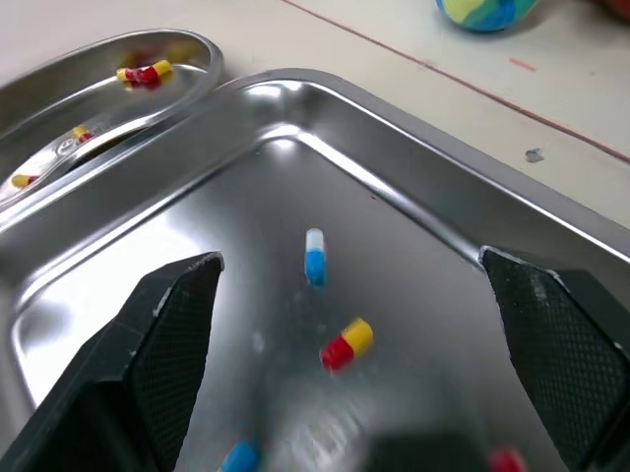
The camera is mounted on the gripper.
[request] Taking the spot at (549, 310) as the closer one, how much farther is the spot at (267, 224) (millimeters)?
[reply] 101 mm.
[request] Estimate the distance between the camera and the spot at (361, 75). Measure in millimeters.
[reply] 226 mm.
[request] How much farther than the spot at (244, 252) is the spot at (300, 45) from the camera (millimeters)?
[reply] 89 mm.
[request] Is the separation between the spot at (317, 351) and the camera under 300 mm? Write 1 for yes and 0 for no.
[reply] 1
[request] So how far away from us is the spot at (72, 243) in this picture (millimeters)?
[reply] 175 mm.
